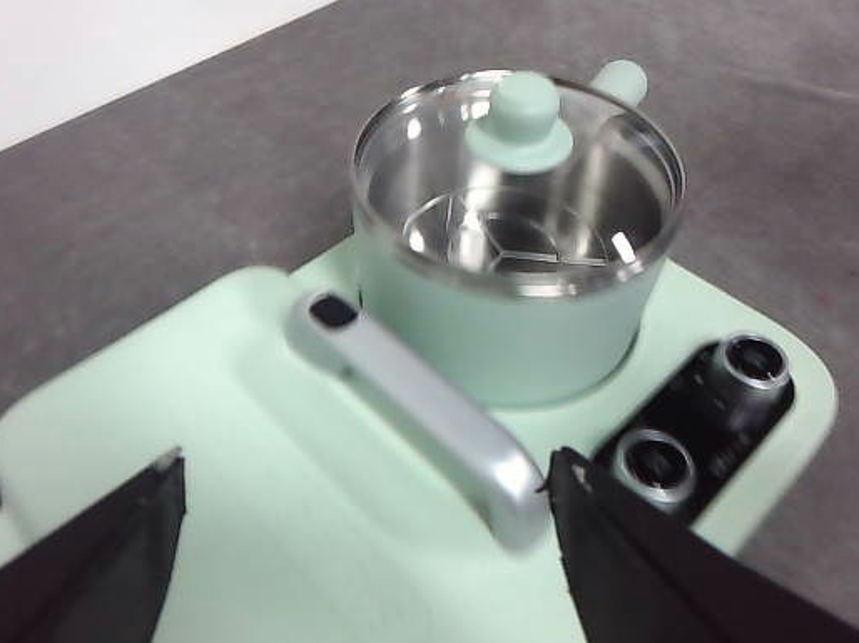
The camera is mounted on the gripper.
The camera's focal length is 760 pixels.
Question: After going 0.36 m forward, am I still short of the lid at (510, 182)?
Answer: Nope

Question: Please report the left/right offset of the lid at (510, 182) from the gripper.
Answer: 2.6 in right

